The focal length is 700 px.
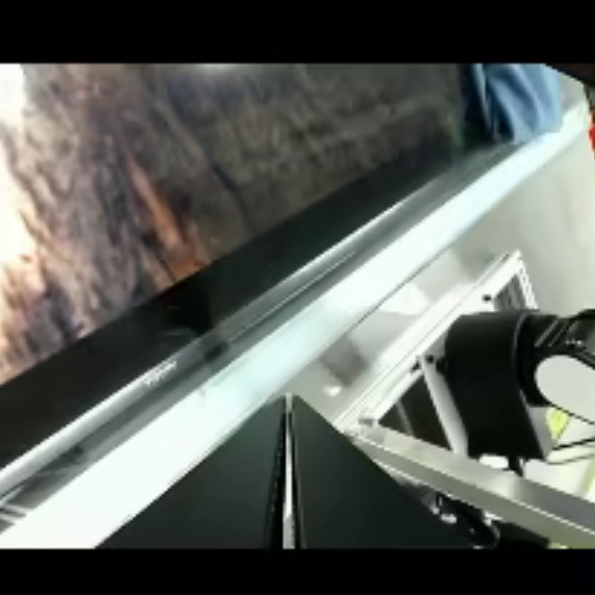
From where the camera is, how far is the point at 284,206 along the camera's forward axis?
1.846 ft

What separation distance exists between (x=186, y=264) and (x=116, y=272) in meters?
0.058

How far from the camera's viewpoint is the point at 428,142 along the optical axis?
0.725 m

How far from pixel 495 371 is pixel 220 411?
269 mm

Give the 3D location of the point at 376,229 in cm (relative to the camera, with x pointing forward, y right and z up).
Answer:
(66.4, 7.5, 6.5)

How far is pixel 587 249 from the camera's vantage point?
1006 mm

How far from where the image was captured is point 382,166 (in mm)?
667

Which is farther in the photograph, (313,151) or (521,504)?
(313,151)

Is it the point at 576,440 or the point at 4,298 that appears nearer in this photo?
the point at 4,298

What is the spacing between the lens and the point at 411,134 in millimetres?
701

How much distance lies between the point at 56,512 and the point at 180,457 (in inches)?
3.56

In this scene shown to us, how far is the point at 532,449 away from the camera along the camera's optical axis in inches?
24.86

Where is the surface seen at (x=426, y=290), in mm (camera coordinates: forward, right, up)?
(685, 126, 7)

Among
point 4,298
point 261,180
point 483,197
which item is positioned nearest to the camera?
point 4,298

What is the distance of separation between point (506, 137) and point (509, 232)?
0.374ft

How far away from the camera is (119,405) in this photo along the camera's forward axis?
43.6cm

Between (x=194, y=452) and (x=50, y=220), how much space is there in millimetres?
177

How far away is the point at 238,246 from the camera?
0.523 m

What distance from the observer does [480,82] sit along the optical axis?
798 millimetres

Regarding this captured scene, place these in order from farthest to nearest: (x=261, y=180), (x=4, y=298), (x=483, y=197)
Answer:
(x=483, y=197), (x=261, y=180), (x=4, y=298)

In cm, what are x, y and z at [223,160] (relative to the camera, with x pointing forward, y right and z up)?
(51.4, -5.4, 10.1)

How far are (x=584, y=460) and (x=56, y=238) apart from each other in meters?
0.717
